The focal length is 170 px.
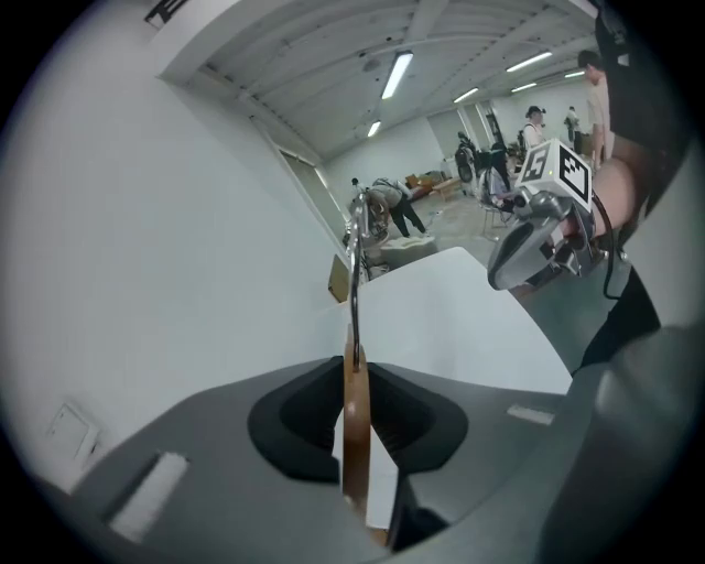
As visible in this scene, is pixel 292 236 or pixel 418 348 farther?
pixel 292 236

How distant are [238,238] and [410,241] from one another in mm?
2628

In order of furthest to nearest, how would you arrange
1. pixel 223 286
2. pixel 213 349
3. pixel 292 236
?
pixel 292 236 → pixel 223 286 → pixel 213 349

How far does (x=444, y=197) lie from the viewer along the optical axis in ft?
14.663

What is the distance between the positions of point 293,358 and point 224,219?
0.619 m

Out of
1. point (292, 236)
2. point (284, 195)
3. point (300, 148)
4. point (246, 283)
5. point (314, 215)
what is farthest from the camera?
point (300, 148)

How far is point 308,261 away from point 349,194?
4.557 metres

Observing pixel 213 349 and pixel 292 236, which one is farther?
pixel 292 236

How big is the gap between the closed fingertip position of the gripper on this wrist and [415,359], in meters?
0.426

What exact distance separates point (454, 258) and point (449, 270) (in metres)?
0.085

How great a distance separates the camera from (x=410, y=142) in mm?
4300

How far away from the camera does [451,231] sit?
9.775 ft

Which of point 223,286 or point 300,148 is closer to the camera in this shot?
point 223,286

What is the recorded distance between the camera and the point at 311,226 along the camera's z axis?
1.524 metres

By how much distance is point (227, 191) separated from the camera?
628mm

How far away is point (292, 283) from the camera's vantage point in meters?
0.822

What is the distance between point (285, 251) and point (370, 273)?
2493mm

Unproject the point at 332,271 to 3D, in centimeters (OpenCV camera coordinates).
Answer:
(-18.1, -7.2, 144.9)

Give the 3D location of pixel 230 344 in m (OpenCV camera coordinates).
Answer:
(-0.344, 0.183, 0.390)

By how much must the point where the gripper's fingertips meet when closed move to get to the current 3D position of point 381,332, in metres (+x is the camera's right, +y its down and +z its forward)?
(0.101, 0.144, 0.494)

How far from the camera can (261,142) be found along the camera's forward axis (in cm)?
128.9

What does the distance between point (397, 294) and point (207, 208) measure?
2.799 ft

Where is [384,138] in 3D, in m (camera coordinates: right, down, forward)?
(1.007, -4.430, 4.223)

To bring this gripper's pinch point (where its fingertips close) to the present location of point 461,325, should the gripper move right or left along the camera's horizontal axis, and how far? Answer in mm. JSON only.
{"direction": "right", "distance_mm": 324}

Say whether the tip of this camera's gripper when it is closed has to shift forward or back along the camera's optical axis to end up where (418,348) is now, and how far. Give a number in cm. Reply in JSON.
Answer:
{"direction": "forward", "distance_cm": 36.3}

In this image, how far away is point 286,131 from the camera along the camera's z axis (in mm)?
2192

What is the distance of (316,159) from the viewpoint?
4231mm
